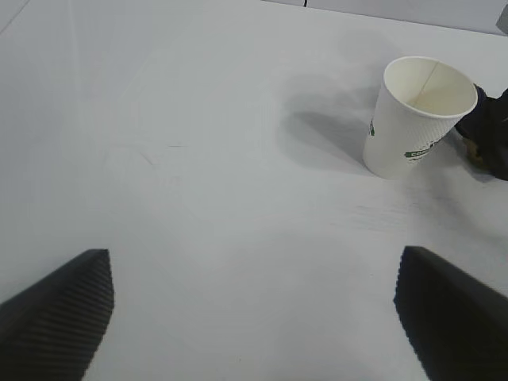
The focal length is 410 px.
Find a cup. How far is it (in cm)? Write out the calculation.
Position in the image: (425, 95)
Edges: (382, 86), (437, 142)
Size in pixels = √((437 - 382)² + (142 - 86)²) = 78 px
Actual size ≈ 8.0 cm
Distance from the camera = focal length · actual size / size in pixels = 410 · 8.0 / 78 = 42.1 cm
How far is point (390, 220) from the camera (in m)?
0.442
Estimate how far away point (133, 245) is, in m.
0.396
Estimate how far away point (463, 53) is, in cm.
66.8
